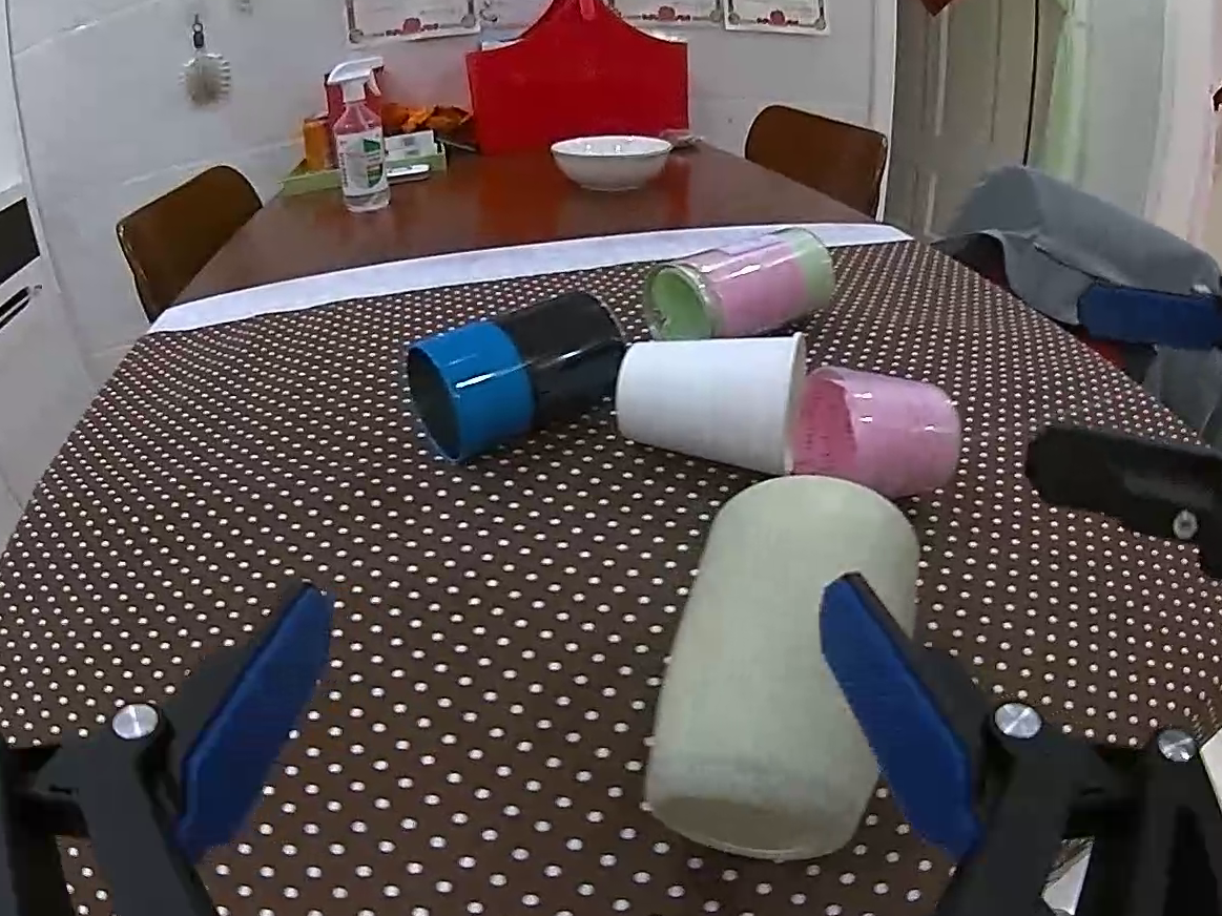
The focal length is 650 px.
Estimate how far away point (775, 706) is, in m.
0.14
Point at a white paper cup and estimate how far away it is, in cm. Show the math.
Position in the image: (709, 399)
Edge pixels: (699, 456), (716, 340)
Size in the image = sqrt((716 - 699)**2 + (456 - 340)**2) = 117 px
Real size ~ 5.8 cm
Distance from the camera = focal length * real size / size in the image = 650 * 5.8 / 117 = 32.2 cm
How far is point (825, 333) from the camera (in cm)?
45.4
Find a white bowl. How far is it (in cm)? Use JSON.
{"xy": [598, 162], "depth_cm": 80.8}
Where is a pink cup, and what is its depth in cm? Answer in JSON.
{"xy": [890, 437], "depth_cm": 26.7}
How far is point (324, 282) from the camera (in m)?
0.60
